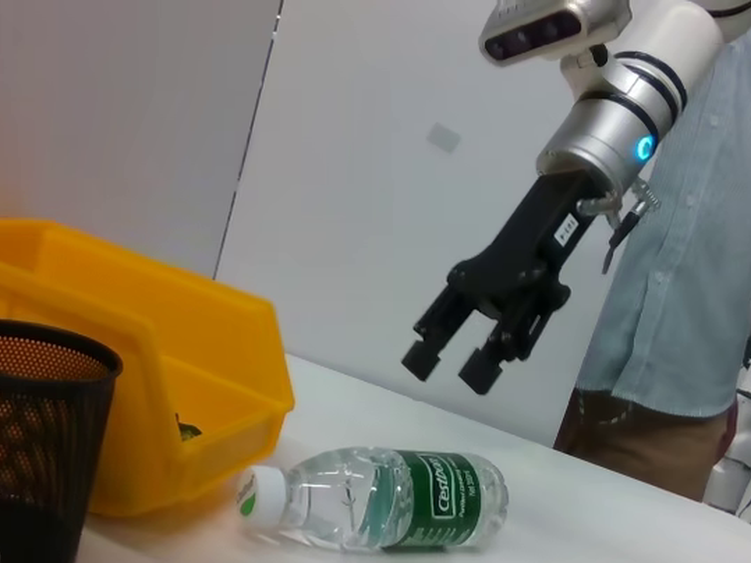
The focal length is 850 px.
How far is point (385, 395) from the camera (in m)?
0.874
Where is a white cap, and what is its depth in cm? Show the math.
Location: (261, 500)
Edge pixels: (258, 526), (265, 467)
Size in pixels = sqrt((265 - 258)**2 + (526 - 467)**2) = 59 px
Real size ~ 3.4 cm
Distance = focal length * real size / size in pixels = 850 * 3.4 / 59 = 49.0 cm
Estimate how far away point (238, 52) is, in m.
0.814
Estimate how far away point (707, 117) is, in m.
0.932
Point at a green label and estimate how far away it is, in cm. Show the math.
Location: (443, 477)
Edge pixels: (437, 545), (440, 453)
Size in pixels = sqrt((440 - 437)**2 + (545 - 453)**2) = 92 px
Real size ~ 5.8 cm
Distance = focal length * real size / size in pixels = 850 * 5.8 / 92 = 53.6 cm
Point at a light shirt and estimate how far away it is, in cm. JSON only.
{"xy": [673, 324], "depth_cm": 100.2}
